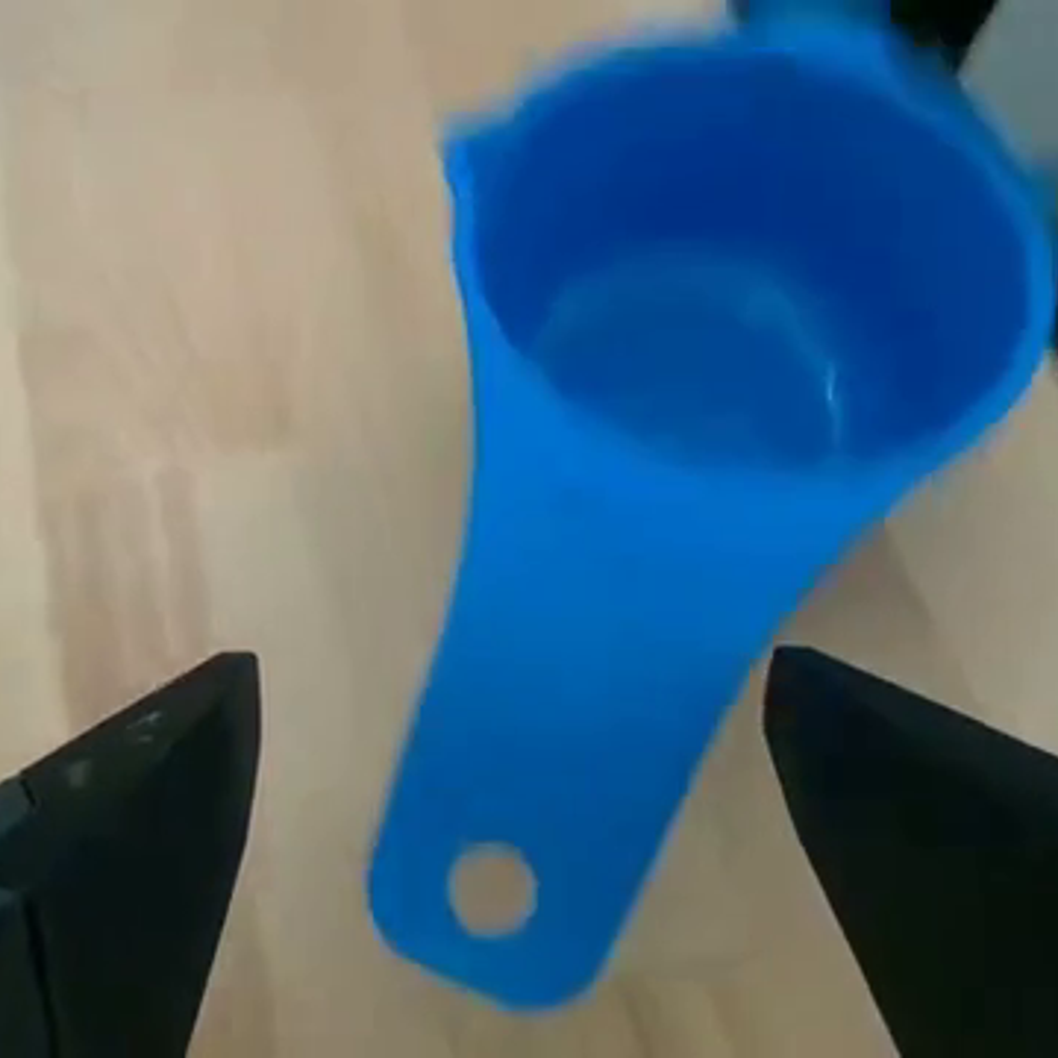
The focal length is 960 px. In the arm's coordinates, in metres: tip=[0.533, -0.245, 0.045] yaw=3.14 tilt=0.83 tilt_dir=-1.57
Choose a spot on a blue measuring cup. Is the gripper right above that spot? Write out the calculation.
Blue measuring cup: at (700, 530)
Going straight down, the gripper lands at: (514, 709)
Offset right in the picture ≈ 0.022 m
Offset up in the picture ≈ 0.018 m
Picture right, in the arm's axes = (cos(yaw), sin(yaw)) = (cos(3.14), sin(3.14)) = (-1.000, 0.002)
Picture up, in the arm's axes = (-sin(yaw), cos(yaw)) = (-0.002, -1.000)
Move = offset right * picture right + offset up * picture up = 0.022 * (-1.000, 0.002) + 0.018 * (-0.002, -1.000) = (-0.022, -0.018) m
New position = tip + move = (0.533, -0.245) + (-0.022, -0.018) = (0.511, -0.263) m
Length of the move = sqrt((-0.022)^2 + (-0.018)^2) = 0.028 m
Lined up (within 0.02 m)? 0.028 >= 0.02, so no
